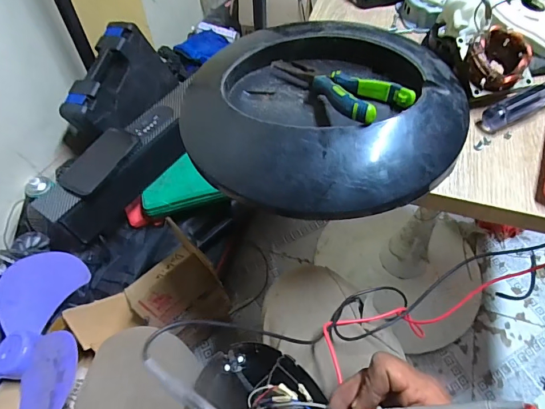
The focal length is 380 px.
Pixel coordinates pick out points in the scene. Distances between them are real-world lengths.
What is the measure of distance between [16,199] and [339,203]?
967mm

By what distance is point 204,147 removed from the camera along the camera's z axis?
1.289ft

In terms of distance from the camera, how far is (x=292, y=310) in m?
0.482

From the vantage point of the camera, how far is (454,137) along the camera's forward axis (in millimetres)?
360

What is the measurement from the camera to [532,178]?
36.2cm

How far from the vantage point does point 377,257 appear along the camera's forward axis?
3.460ft

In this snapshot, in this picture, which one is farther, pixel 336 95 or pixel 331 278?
pixel 331 278

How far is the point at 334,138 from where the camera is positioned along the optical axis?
350mm

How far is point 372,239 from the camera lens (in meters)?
1.099

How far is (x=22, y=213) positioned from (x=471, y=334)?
46.48 inches

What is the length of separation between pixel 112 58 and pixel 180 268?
1.983 feet

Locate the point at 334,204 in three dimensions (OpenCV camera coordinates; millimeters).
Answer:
(57, 0, 344)

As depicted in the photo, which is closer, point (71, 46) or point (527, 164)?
point (527, 164)

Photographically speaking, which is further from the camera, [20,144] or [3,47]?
[20,144]

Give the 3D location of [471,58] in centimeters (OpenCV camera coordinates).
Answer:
(21.3, -15.6, 39.0)

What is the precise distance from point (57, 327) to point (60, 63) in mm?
663

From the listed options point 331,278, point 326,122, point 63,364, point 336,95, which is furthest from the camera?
point 63,364

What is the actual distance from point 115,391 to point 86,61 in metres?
0.877

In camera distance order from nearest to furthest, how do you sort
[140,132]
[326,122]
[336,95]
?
[336,95], [326,122], [140,132]

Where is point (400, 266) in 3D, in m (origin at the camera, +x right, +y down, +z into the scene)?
(0.341, 0.164, 0.981)

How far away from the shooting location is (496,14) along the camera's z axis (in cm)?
46.7

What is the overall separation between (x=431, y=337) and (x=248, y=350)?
2.388 ft

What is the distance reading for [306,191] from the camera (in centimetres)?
34.7
